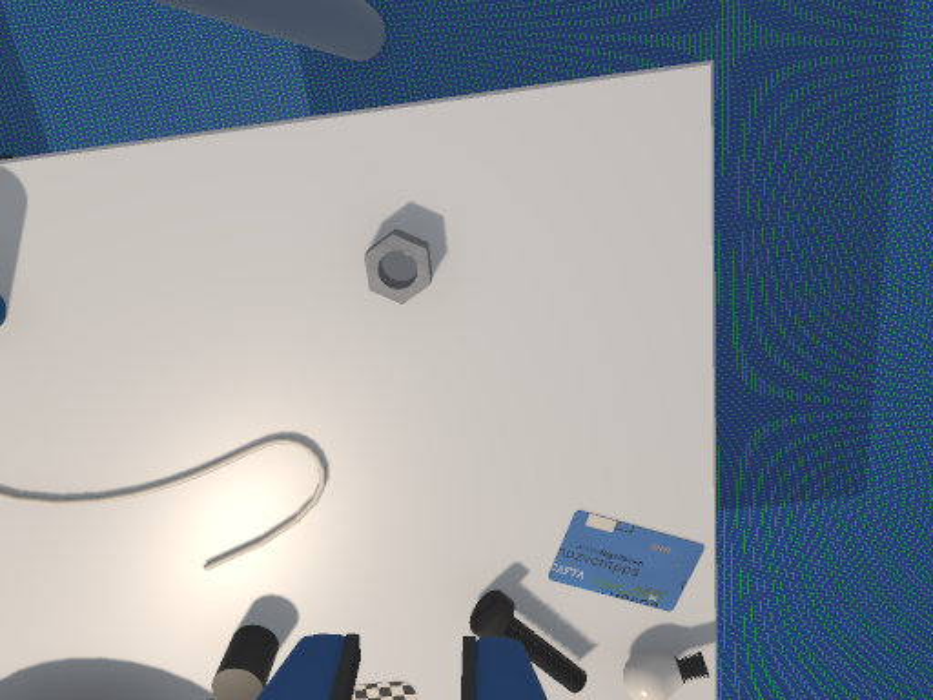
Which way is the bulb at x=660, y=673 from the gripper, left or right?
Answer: right
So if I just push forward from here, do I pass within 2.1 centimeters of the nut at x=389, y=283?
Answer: nope
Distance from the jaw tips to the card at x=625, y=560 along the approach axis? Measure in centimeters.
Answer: 28.1 centimeters
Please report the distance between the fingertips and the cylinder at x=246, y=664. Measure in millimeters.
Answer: 374 millimeters
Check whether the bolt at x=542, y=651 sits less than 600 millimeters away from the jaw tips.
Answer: yep
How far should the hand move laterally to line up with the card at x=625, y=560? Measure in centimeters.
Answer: 10.2 centimeters to the right
